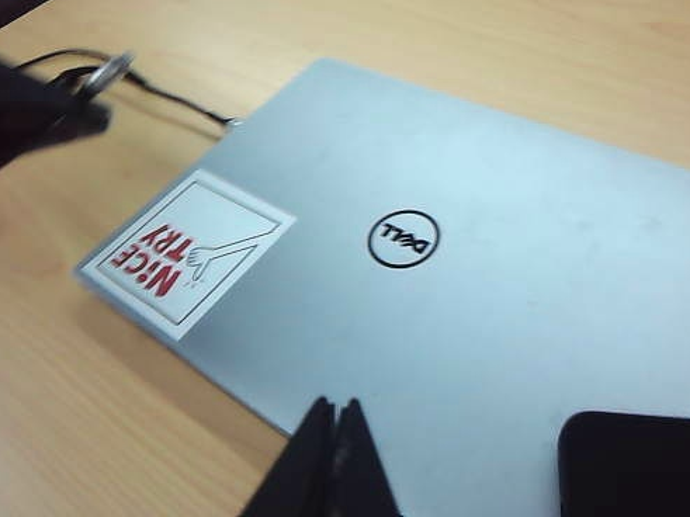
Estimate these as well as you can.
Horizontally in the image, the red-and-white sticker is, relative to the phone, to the left.
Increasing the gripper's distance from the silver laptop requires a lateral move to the left.
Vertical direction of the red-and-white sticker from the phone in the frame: up
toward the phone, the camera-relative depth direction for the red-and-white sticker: closer
